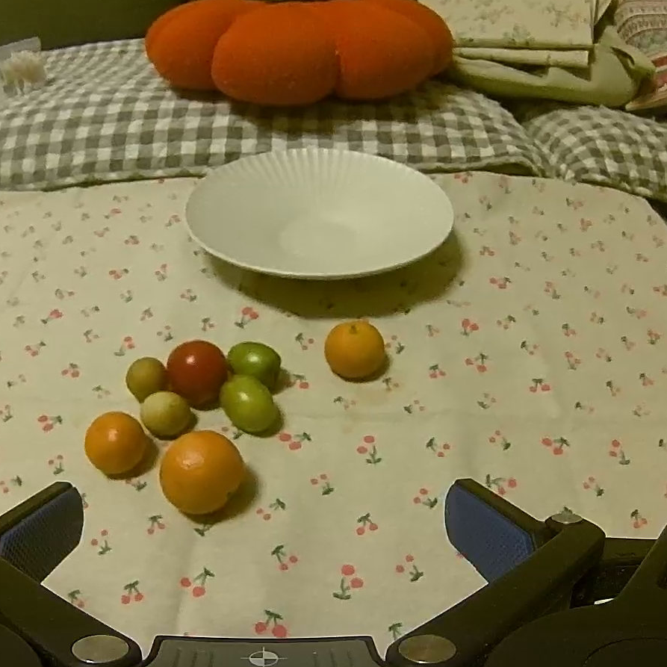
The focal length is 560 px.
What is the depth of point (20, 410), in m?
0.336
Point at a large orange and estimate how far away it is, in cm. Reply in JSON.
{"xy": [199, 464], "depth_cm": 26.0}
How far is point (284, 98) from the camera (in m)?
0.525
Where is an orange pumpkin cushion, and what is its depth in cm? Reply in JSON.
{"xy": [266, 46], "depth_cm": 49.5}
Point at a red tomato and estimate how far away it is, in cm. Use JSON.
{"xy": [196, 366], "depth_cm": 31.7}
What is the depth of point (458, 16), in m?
0.680
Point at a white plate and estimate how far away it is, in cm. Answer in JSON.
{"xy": [324, 214], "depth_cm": 48.0}
